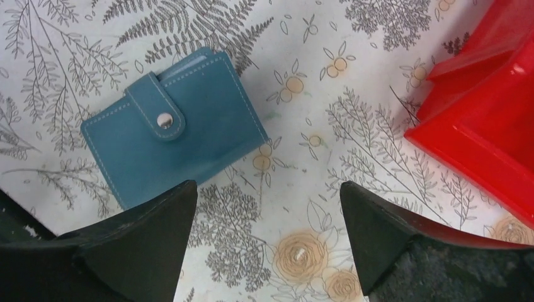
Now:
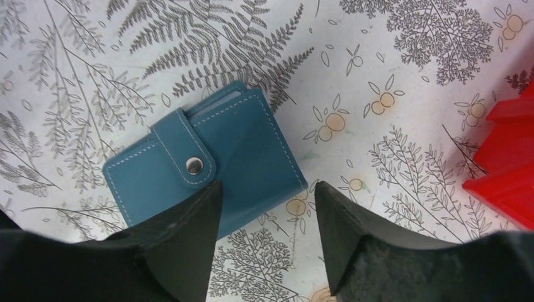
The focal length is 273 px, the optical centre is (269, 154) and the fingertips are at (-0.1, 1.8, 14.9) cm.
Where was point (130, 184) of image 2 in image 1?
[107, 140]
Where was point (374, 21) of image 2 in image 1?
out of view
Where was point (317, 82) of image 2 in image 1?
[277, 49]
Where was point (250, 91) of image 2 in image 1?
[216, 55]
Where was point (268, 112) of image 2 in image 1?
[233, 74]
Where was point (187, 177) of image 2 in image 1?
[158, 131]
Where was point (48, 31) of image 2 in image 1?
[23, 1]
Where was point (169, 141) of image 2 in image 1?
[141, 99]
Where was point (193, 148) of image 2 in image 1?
[163, 105]
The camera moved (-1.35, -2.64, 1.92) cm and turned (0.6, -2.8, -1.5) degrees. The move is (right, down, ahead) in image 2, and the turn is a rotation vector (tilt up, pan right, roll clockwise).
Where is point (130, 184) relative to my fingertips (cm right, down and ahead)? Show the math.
Match in image 1: (107, 140)
Lens distortion: small
Corrected for the turn = (107, 140) rotated by (-0.6, 2.8, 1.5) degrees = (125, 139)
Disparity in y = 139 - 184 = -45 px
Pixels from centre = 139 - 154 = -15 px
Depth = (focal length * move down - pixels from centre * move ahead) / disparity = (273 * (-2.64) - (-15) * 1.92) / (-45) = (-720.72 - (-28.8)) / (-45) = -691.92 / (-45) = 15.4 cm
Right of the camera = (x - centre x) * depth / focal length = (130 - 269) * 15.4 / 273 = -7.8 cm
Down from the camera = (y - centre y) * depth / focal length = (184 - 154) * 15.4 / 273 = 1.7 cm
Offset = (right, down, depth) - fingertips = (-7.8, 1.7, 15.4) - (-0.1, 1.8, 14.9) = (-7.7, -0.1, 0.5) cm
Between the fingers? no
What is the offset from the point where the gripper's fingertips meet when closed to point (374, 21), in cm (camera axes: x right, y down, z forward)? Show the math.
Match in image 1: out of view, so can't triangulate
Depth by eye ~ 17.3 cm
Right of the camera = (x - centre x) * depth / focal length = (374 - 269) * 17.3 / 273 = 6.7 cm
Down from the camera = (y - centre y) * depth / focal length = (21 - 154) * 17.3 / 273 = -8.4 cm
Offset = (right, down, depth) - fingertips = (6.7, -8.4, 17.3) - (-0.1, 1.8, 14.9) = (6.8, -10.2, 2.4) cm
Between the fingers? no
